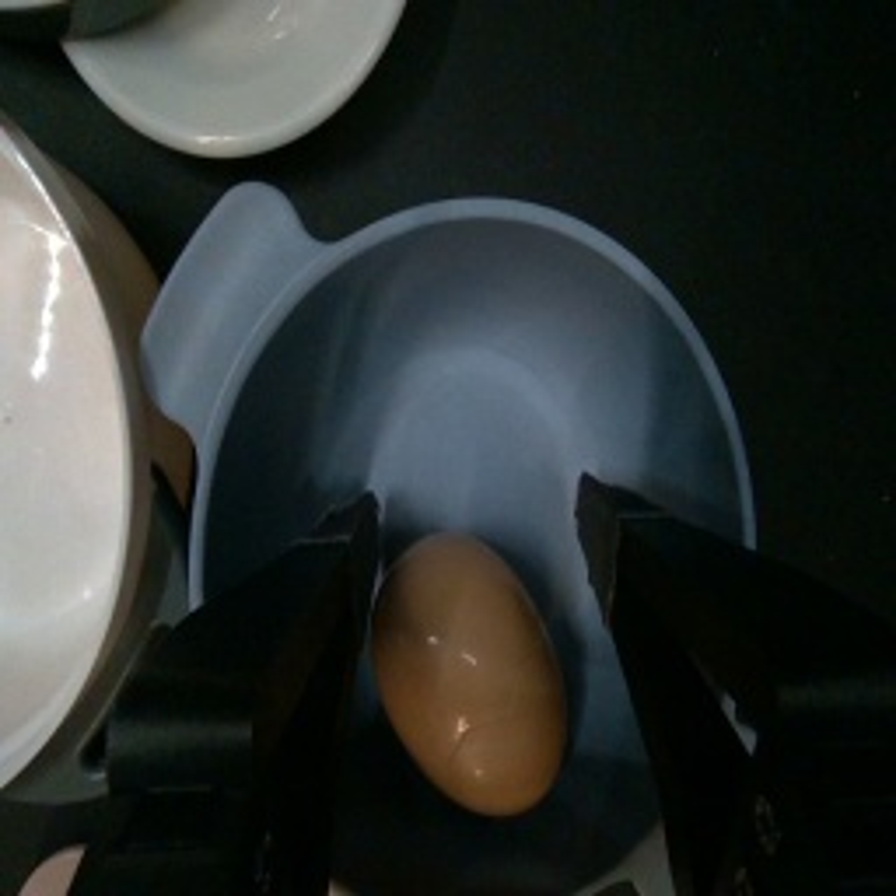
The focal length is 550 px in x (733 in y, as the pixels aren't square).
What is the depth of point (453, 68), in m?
0.161
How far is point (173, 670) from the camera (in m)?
0.076
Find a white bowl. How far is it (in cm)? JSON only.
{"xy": [54, 530], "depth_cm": 15.8}
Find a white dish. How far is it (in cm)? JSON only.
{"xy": [229, 75], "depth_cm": 15.2}
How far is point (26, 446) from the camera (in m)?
0.156
